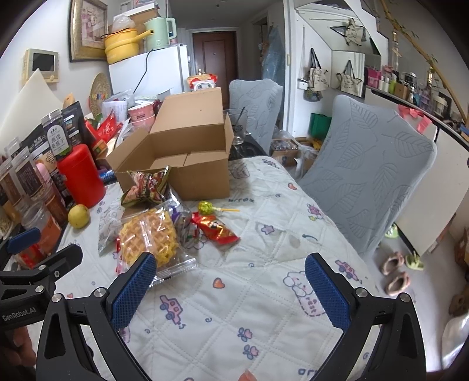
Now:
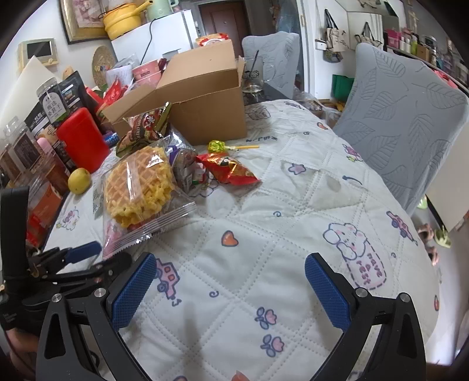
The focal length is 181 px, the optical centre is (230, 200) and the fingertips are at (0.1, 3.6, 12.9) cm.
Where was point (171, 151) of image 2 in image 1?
[173, 213]
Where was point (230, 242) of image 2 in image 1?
[219, 285]
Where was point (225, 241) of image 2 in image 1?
[215, 285]
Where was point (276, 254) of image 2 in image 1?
[251, 294]
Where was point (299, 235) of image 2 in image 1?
[266, 281]
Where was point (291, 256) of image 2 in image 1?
[260, 295]
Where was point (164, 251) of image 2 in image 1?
[169, 290]
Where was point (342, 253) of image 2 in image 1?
[296, 293]
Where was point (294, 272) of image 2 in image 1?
[263, 305]
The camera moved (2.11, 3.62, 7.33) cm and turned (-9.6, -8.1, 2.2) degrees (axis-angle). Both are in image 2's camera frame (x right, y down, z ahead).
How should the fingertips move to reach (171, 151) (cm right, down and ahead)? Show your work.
Match in image 1: (173, 213)
Lens distortion: too large to triangulate
Estimated depth ≈ 20.2 cm
Right of the camera ≈ -7.0 cm
Down from the camera ≈ -5.8 cm
From the fingertips = (right, down, depth) - fingertips = (-7.0, -5.8, 20.2) - (0.1, 3.6, 12.9) = (-7.1, -9.4, 7.3) cm
Between the fingers? no
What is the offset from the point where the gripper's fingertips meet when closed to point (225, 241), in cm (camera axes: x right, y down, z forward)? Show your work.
Match in image 1: (215, 285)
Lens distortion: small
Corrected for the turn = (215, 285) rotated by (9.6, 8.1, -2.2) degrees = (243, 250)
Parallax in x = 243 - 225 = 18 px
Pixels from centre = 243 - 230 = 13 px
Depth = (focal length · move right - pixels from centre · move ahead) / parallax = (181 · 2.11 - 13 · 7.33) / 18 = (381.91 - 95.29) / 18 = 286.62 / 18 = 15.9 cm
Right of the camera = (x - centre x) · depth / focal length = (225 - 230) · 15.9 / 181 = -0.4 cm
Down from the camera = (y - centre y) · depth / focal length = (241 - 200) · 15.9 / 181 = 3.6 cm
From the fingertips = (right, down, depth) - fingertips = (-0.4, 3.6, 15.9) - (0.1, 3.6, 12.9) = (-0.5, 0.0, 3.0) cm
Between the fingers? no
